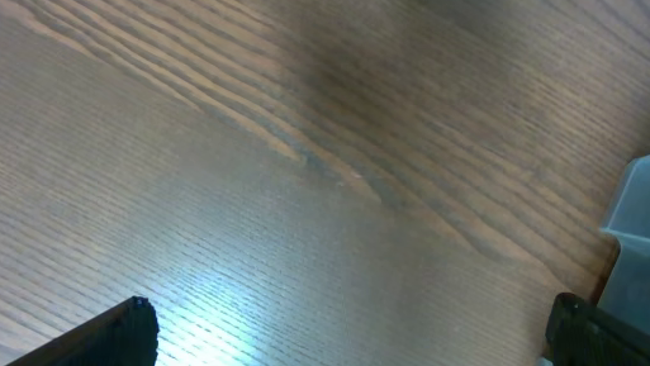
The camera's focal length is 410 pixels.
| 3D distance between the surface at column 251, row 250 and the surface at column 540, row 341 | 8.6 in |
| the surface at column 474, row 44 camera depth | 11.6 in |
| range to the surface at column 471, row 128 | 11.6 in |
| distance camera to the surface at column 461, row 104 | 11.6 in |
